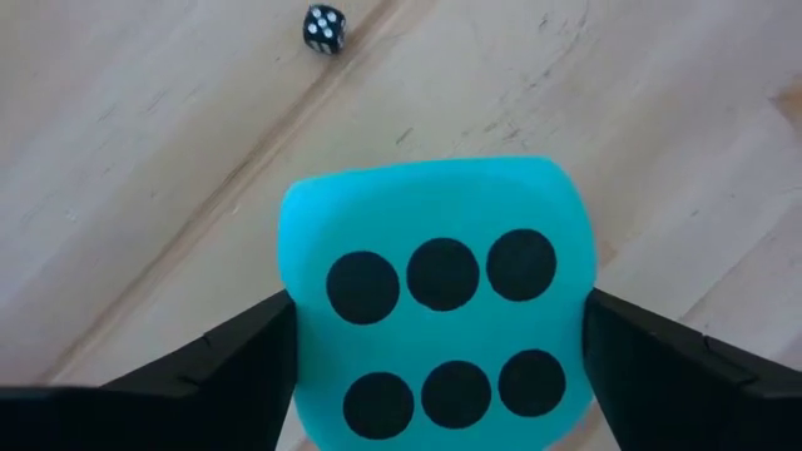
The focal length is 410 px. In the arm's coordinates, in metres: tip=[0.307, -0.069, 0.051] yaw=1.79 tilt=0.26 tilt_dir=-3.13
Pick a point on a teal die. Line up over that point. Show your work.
Teal die: at (439, 258)
Spot straight below the gripper: (442, 299)
Offset right in the picture: about -0.003 m
Offset up in the picture: about 0.014 m
Picture right, in the arm's axes = (cos(yaw), sin(yaw)) = (cos(1.79), sin(1.79)) = (-0.217, 0.976)
Picture up, in the arm's axes = (-sin(yaw), cos(yaw)) = (-0.976, -0.217)
Move = offset right * picture right + offset up * picture up = -0.003 * (-0.217, 0.976) + 0.014 * (-0.976, -0.217) = (-0.013, -0.006) m
Goal = tip + move = (0.307, -0.069) + (-0.013, -0.006) = (0.294, -0.075) m
Length of the move = sqrt((-0.013)^2 + (-0.006)^2) = 0.014 m
Lined up before the move (within 0.02 m)? 0.014 < 0.02, so yes
